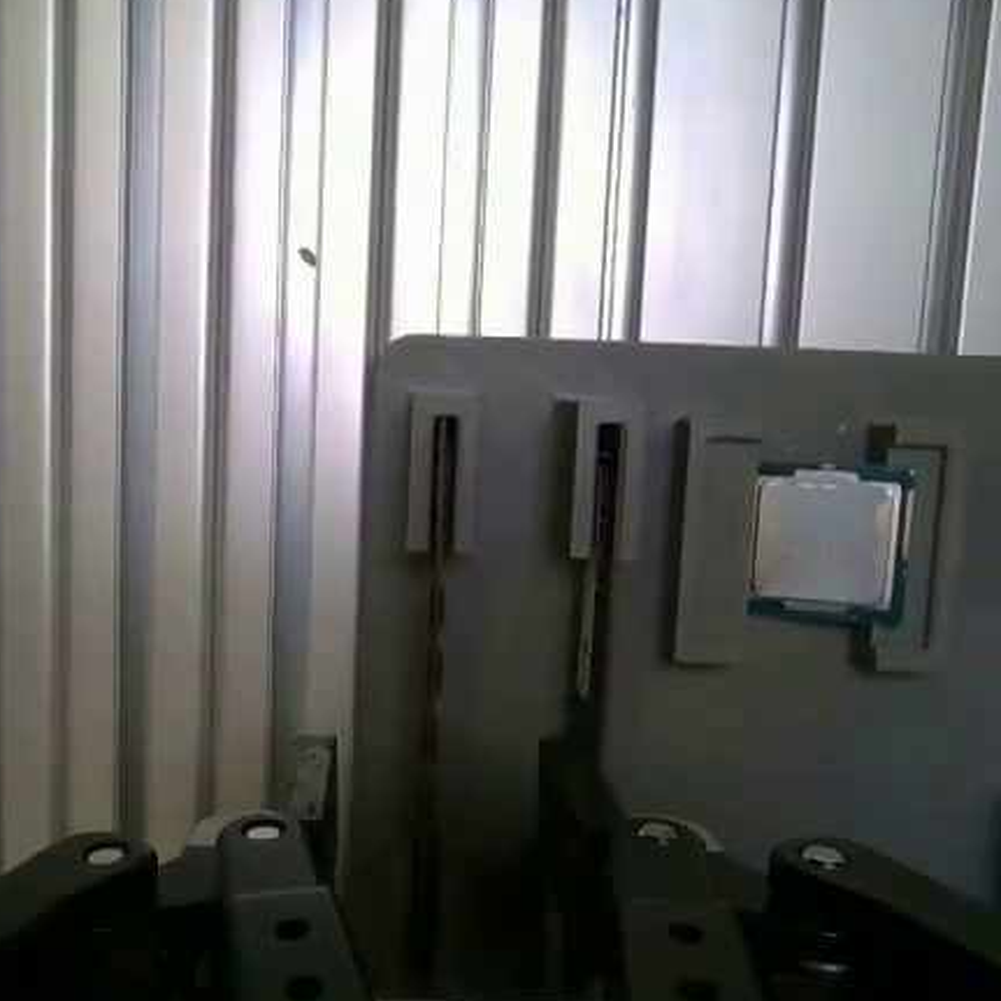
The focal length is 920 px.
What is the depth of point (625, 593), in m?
0.222
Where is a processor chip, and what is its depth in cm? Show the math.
Position in the image: (827, 526)
Edges: (827, 620), (835, 467)
Size in the image = √((835 − 827)² + (620 − 467)²) = 153 px
Physical size ≈ 3.6 cm
Distance from the camera = focal length × physical size ÷ size in the image = 920 × 3.6 ÷ 153 = 21.6 cm
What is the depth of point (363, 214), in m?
0.225
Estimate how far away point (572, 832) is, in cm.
12.6
